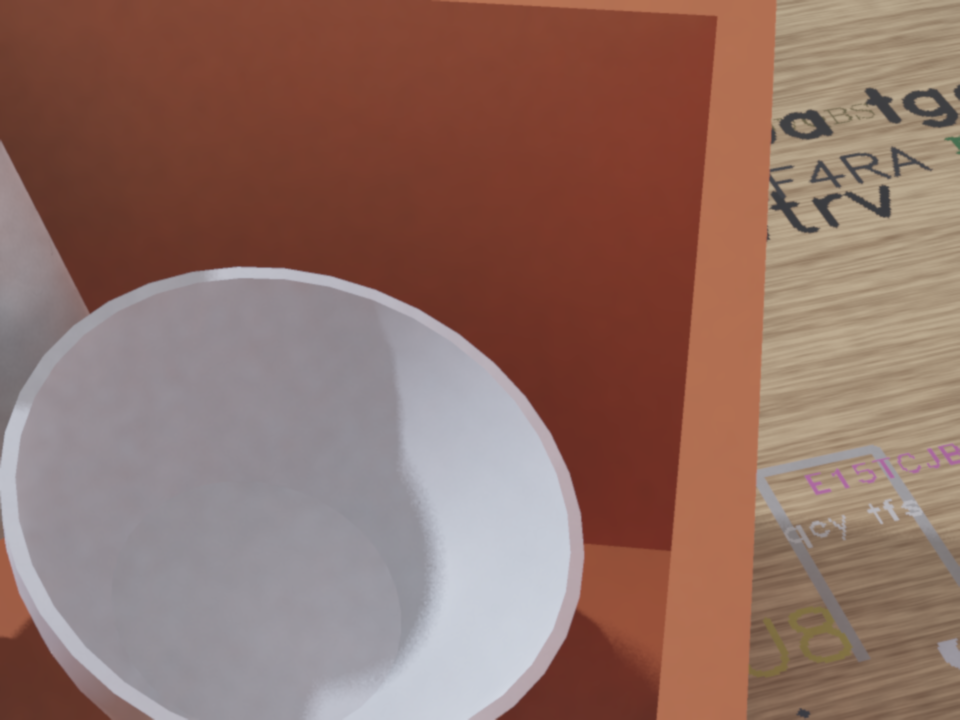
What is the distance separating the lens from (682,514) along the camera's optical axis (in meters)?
0.31

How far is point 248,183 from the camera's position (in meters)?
0.48

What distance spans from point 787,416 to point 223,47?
21.9 cm

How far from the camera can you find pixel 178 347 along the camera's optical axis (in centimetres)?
42.9

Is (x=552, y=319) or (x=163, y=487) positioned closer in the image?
(x=163, y=487)

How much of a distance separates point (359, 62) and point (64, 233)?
9.6 cm

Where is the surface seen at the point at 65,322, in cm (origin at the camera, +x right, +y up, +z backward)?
(-9.2, 0.8, -43.9)

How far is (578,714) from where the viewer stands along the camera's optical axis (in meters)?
0.50

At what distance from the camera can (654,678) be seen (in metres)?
0.51

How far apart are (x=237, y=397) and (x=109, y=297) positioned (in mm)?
84

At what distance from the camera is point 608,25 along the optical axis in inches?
17.26

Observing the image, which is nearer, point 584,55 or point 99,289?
point 584,55

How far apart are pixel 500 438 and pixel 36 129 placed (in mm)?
141

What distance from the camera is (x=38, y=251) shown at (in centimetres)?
43.1

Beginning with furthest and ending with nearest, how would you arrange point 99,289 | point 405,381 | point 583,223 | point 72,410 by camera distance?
point 99,289 > point 583,223 > point 405,381 > point 72,410

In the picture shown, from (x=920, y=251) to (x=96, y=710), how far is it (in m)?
0.31

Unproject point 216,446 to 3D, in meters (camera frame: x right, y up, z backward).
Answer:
(-0.059, -0.019, -0.441)

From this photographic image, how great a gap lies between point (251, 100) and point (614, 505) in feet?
0.50

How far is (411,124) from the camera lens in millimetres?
462

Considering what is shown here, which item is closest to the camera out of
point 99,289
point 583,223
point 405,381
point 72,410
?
point 72,410

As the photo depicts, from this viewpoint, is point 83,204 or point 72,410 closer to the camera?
point 72,410

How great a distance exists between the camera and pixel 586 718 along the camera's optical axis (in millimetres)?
496

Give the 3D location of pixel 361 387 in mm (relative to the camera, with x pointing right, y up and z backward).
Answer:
(-27, -6, -444)
